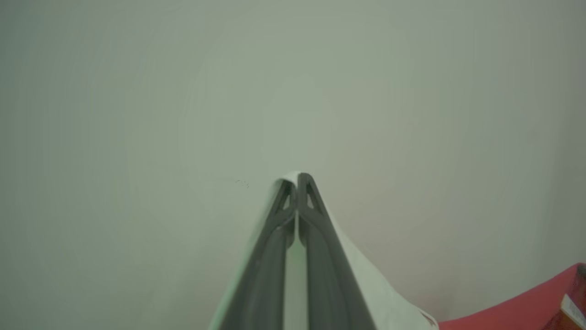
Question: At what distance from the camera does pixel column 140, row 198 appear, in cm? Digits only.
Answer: 21.8

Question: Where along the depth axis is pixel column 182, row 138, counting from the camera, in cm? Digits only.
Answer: 22.9

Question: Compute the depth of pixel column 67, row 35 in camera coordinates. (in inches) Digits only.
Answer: 7.7

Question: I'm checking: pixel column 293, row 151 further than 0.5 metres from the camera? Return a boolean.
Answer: False

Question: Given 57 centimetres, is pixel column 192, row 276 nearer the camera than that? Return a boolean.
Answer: True

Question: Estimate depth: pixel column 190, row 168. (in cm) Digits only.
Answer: 23.2

